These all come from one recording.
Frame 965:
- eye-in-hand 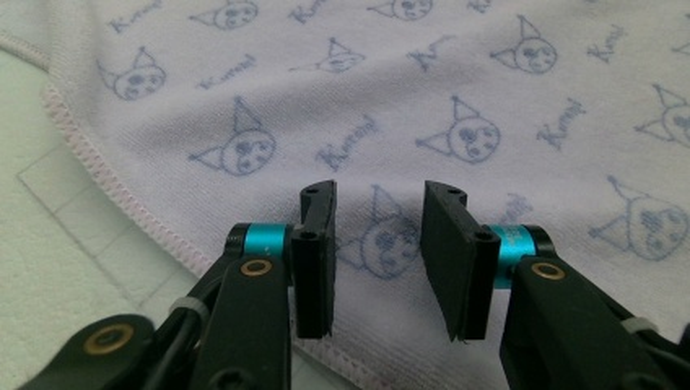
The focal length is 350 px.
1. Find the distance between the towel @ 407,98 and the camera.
About 127 mm.
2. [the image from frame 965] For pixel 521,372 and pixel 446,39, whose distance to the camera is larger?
Pixel 446,39.
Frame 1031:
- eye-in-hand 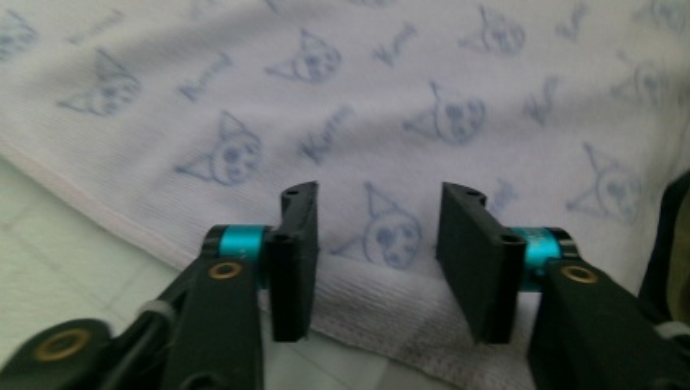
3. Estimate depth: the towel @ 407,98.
About 140 mm.
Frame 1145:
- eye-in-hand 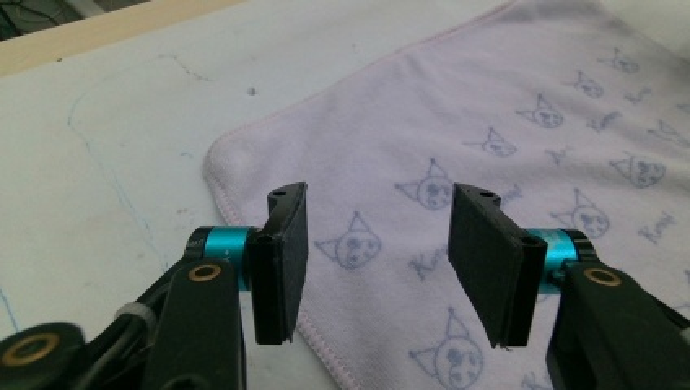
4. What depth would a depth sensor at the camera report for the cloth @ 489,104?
About 227 mm.
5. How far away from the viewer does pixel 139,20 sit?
About 259 mm.
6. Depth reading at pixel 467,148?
About 204 mm.
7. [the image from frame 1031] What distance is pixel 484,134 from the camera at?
About 133 mm.
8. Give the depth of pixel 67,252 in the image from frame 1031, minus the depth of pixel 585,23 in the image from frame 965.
-44 mm.
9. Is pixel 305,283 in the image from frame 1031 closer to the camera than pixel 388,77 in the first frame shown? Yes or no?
Yes.
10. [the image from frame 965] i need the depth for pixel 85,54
About 135 mm.
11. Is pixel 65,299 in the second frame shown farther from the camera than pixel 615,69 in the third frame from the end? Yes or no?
No.
